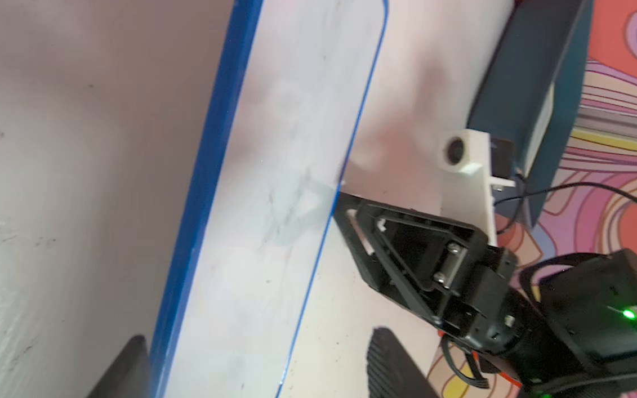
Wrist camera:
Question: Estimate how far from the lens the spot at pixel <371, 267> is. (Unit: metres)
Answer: 0.327

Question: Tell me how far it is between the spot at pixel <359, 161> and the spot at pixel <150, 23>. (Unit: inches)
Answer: 8.0

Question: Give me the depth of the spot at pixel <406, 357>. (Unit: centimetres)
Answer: 9.5

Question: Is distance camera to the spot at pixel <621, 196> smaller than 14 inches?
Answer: no

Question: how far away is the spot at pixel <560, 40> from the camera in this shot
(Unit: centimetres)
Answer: 48.0

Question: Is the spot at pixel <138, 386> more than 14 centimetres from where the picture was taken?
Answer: no

